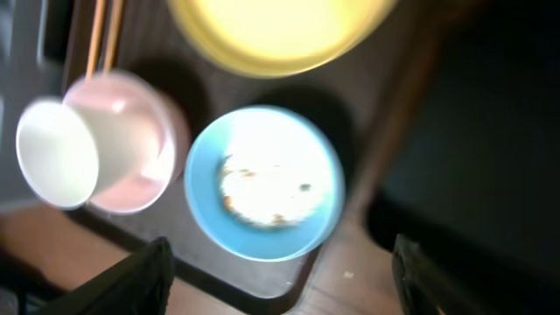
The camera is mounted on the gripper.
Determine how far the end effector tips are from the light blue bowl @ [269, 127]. 6.1 inches
